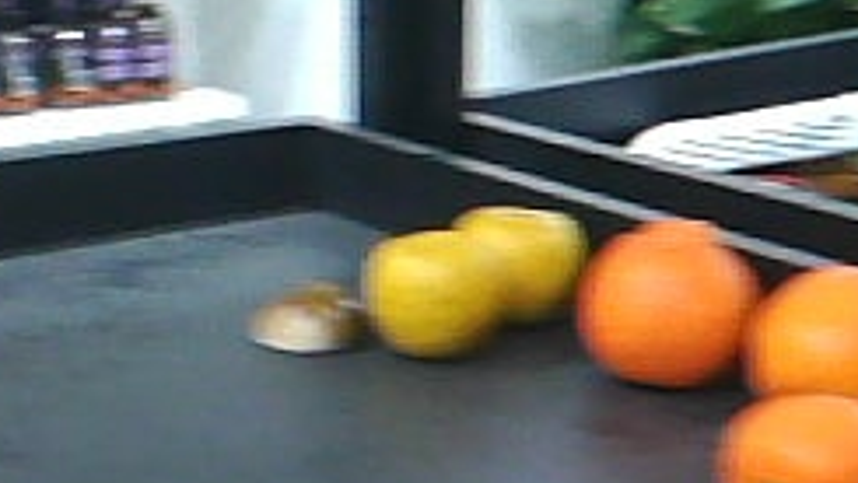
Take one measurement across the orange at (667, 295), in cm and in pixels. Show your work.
Physical size ~ 9.5 cm
Edges: (660, 386), (673, 222)
Size in pixels = sqrt((673 - 660)**2 + (386 - 222)**2) = 165 px
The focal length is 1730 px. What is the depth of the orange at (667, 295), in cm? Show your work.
Distance from the camera = focal length * physical size / size in pixels = 1730 * 9.5 / 165 = 99.6 cm
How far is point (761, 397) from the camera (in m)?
0.999
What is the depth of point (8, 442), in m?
0.939
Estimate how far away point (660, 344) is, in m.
0.989
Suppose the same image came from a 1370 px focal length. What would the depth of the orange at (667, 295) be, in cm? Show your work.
Distance from the camera = focal length * physical size / size in pixels = 1370 * 9.5 / 165 = 78.9 cm
